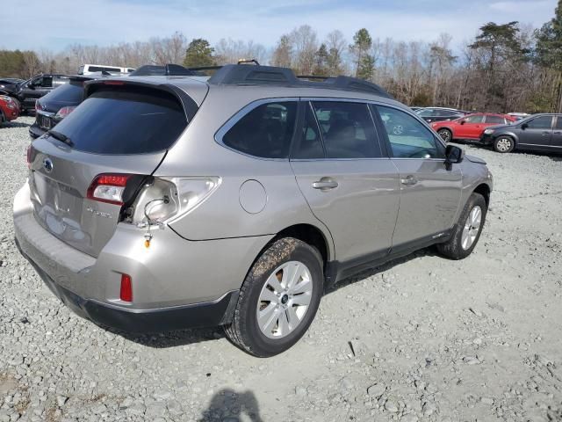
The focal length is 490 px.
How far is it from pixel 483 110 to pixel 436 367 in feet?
189

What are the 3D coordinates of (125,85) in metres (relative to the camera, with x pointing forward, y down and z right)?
(3.16, -0.81, -1.01)

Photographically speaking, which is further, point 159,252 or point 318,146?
point 318,146

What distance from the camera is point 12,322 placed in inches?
137

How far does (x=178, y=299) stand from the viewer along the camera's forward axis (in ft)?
8.84

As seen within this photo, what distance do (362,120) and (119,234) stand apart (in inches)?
86.5

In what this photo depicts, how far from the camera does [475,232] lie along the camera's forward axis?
5582 millimetres

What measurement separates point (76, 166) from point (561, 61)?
60812 millimetres

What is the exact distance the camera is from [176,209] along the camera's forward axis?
2.60m

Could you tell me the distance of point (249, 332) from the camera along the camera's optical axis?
10.0 feet

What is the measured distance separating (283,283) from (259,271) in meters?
0.29

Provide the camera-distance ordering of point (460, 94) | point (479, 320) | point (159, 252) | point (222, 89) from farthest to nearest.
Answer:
1. point (460, 94)
2. point (479, 320)
3. point (222, 89)
4. point (159, 252)

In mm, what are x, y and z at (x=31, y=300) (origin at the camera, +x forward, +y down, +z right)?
(3814, 697, -1954)

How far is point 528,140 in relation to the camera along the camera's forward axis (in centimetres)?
1780

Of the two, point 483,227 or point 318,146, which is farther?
point 483,227

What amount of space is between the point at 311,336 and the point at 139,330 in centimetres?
142

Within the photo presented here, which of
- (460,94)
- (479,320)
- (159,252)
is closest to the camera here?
(159,252)

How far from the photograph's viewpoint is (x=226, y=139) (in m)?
2.91

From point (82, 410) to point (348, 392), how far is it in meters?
1.54

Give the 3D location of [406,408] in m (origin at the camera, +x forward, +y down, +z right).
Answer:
(2.90, 1.17, 0.74)

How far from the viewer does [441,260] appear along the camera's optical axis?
5.42 metres

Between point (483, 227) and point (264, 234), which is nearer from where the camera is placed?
point (264, 234)

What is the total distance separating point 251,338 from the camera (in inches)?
122
